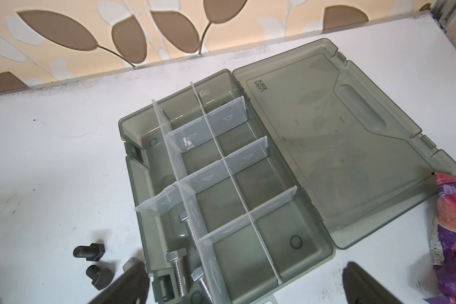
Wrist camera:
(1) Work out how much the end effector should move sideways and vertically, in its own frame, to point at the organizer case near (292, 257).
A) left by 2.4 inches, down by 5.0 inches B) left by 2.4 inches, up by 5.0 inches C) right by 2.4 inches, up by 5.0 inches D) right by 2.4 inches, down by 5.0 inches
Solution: D)
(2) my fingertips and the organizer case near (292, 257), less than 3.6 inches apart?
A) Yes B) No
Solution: B)
